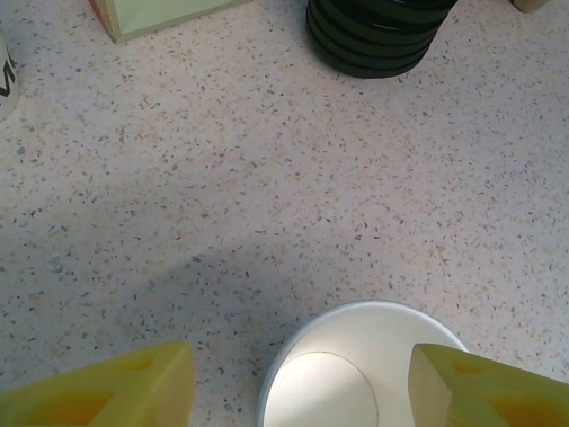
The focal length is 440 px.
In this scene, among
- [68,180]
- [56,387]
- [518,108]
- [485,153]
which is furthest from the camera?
[518,108]

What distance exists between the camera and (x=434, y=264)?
0.27 meters

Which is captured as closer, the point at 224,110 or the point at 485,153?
the point at 224,110

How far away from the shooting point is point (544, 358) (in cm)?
26.2

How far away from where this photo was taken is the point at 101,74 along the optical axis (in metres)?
0.28

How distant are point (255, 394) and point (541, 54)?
1.131 feet

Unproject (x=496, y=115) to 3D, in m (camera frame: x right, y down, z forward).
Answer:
(0.159, -0.073, 0.322)

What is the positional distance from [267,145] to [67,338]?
0.509 feet

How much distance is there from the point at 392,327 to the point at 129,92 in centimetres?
21.1

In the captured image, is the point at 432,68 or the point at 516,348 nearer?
the point at 516,348

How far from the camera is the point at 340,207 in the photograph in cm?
27.3

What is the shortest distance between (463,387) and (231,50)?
277 millimetres

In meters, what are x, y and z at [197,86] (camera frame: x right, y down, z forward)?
(-0.057, -0.083, 0.286)

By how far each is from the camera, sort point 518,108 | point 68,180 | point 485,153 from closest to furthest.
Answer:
point 68,180 → point 485,153 → point 518,108

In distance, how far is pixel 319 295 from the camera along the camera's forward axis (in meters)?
0.25

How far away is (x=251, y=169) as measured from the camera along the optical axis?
27.2 centimetres

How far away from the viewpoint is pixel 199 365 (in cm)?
22.9

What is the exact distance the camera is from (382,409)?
233 millimetres

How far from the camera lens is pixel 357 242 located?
0.27 m

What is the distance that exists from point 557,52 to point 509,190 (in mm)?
152

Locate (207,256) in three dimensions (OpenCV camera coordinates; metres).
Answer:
(-0.043, 0.024, 0.249)

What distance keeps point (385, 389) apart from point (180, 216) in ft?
0.48
